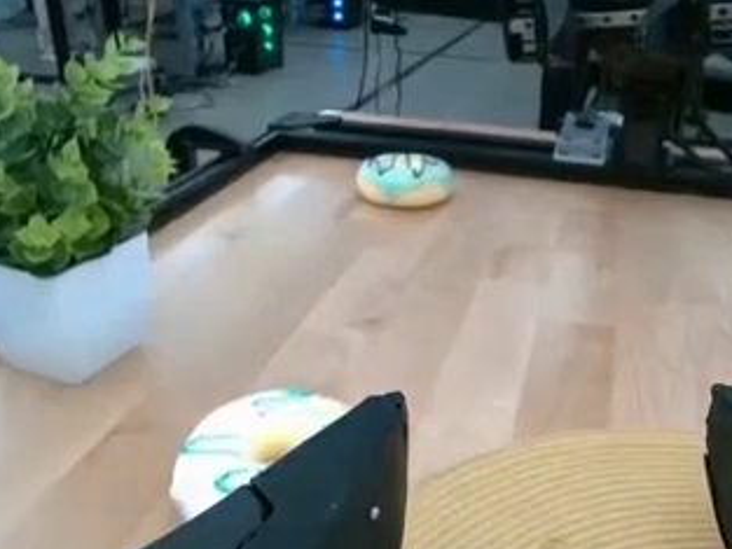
Prompt: I want to know how far the spot at (129, 498) is from the camera. No need to be exact.
Response: 35 centimeters

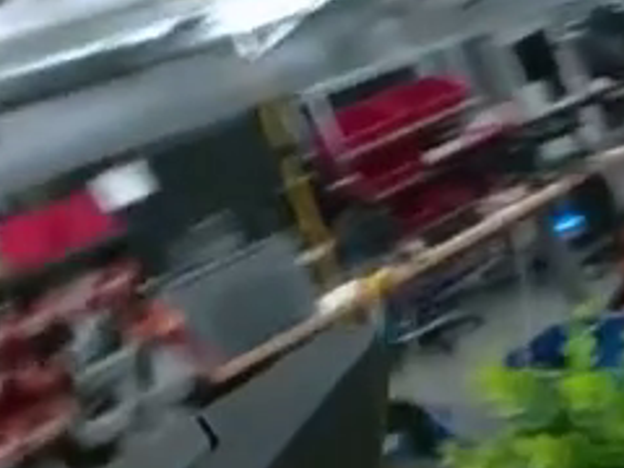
Prompt: I want to know how far the spot at (159, 321) is from the camera. No need to be exact.
Response: 249 centimeters

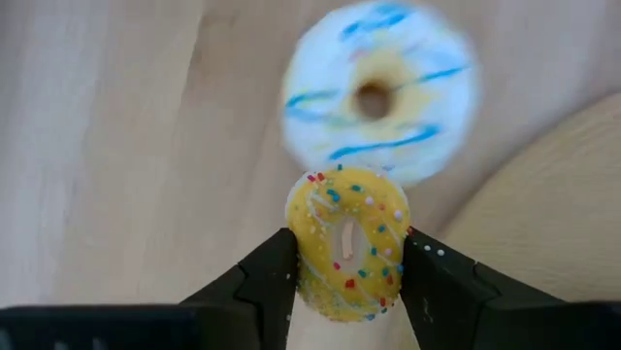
Prompt: I want to know how far the spot at (73, 298) is from the camera. No need to be exact.
Response: 18 centimeters

